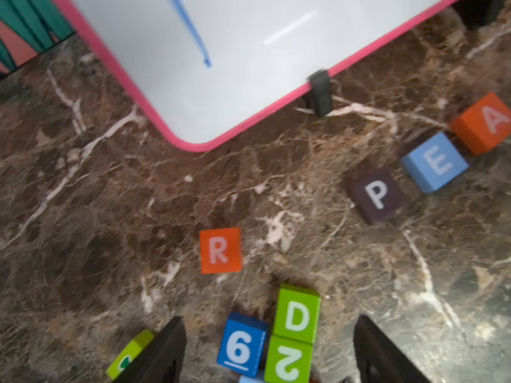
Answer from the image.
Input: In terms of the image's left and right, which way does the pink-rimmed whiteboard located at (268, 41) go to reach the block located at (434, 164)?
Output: Right
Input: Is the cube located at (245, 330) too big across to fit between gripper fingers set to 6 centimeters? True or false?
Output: False
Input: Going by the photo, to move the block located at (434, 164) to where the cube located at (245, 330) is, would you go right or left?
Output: Left
